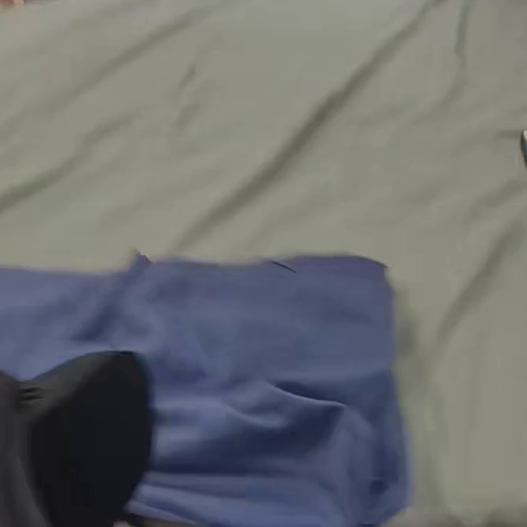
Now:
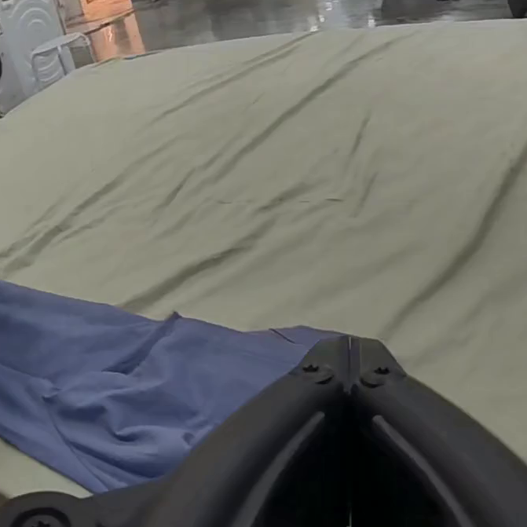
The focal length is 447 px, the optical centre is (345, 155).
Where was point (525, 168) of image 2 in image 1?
[347, 100]
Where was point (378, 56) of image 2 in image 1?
[233, 3]
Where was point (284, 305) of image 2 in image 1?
[85, 224]
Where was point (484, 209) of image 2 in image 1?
[296, 136]
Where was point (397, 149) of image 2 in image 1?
[224, 84]
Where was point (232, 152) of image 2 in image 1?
[68, 90]
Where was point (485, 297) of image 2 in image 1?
[280, 215]
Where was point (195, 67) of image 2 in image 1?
[54, 16]
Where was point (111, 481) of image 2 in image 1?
out of view
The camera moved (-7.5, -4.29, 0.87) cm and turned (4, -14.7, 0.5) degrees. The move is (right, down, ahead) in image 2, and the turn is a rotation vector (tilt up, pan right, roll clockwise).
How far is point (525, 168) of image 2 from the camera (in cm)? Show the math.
Match in image 1: (347, 100)
Lens distortion: too large to triangulate
Depth ≈ 49.0 cm
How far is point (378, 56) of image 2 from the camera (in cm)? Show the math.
Match in image 1: (233, 3)
Lens distortion: too large to triangulate
Depth ≈ 92.1 cm
